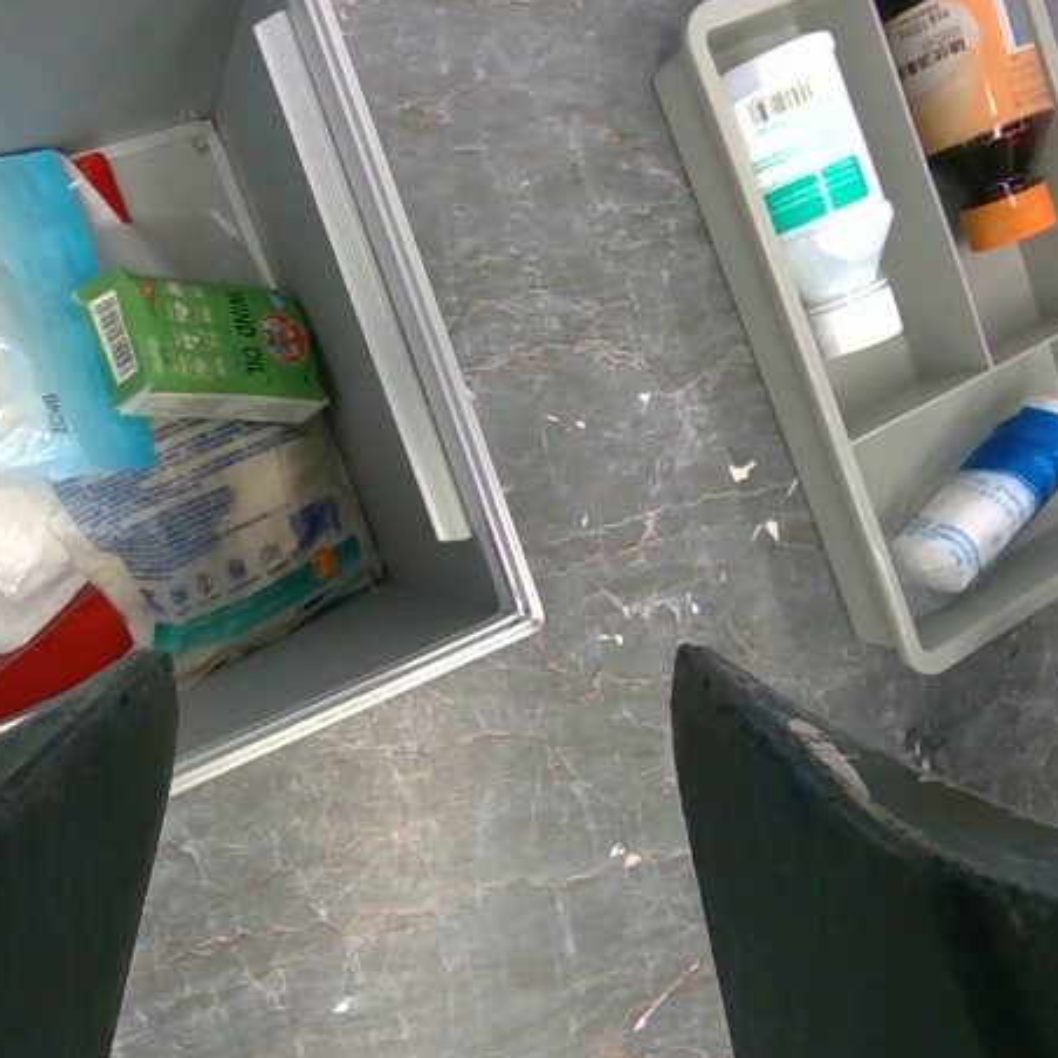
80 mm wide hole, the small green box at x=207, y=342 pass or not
yes
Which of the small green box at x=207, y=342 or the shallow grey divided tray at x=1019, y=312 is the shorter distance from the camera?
small green box
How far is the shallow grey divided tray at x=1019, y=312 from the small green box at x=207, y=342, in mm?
322
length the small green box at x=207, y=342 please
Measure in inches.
2.2
